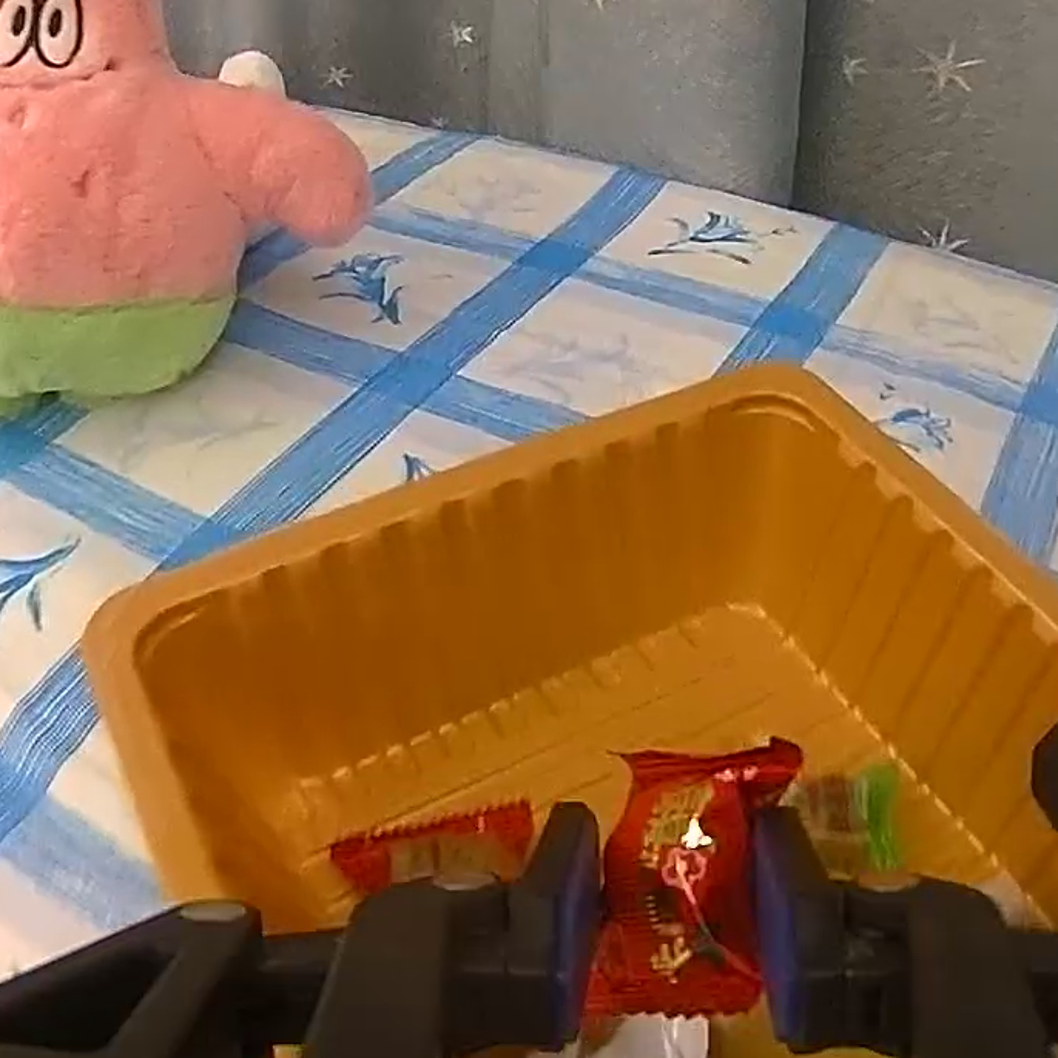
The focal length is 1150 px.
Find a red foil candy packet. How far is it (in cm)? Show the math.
Position in the image: (673, 865)
Edges: (665, 1014), (710, 757)
Size in pixels = sqrt((710 - 665)^2 + (1014 - 757)^2) = 261 px
Actual size ≈ 3.5 cm
Distance from the camera = focal length * actual size / size in pixels = 1150 * 3.5 / 261 = 15.4 cm
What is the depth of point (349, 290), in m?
0.477
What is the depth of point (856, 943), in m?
0.098
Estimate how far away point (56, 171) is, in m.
0.324
